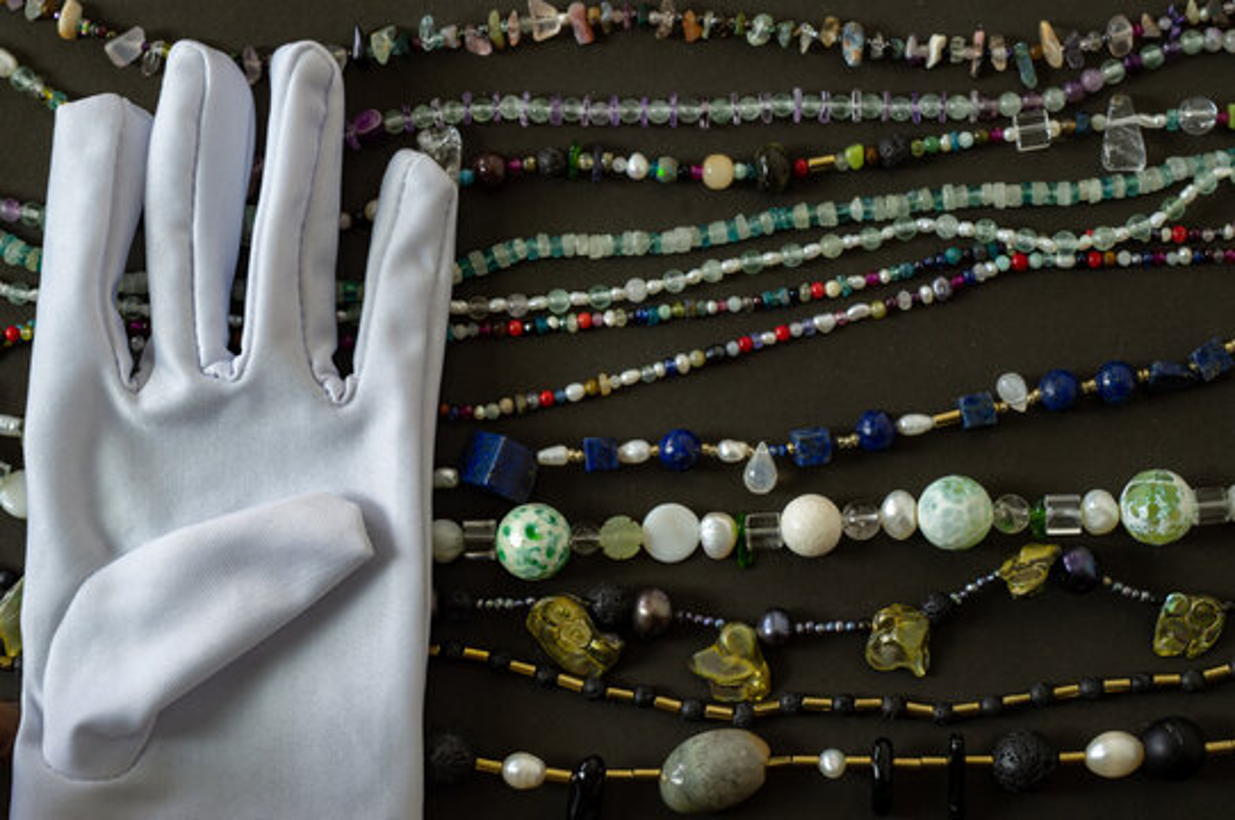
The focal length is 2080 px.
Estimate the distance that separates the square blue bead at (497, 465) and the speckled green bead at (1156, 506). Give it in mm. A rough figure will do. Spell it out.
One hundred forty-seven millimetres

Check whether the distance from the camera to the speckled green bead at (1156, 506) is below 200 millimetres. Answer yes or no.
No

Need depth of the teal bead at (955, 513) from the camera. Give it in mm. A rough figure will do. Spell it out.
Four hundred sixty-one millimetres

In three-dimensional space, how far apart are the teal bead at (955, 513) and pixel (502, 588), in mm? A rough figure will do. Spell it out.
One hundred three millimetres

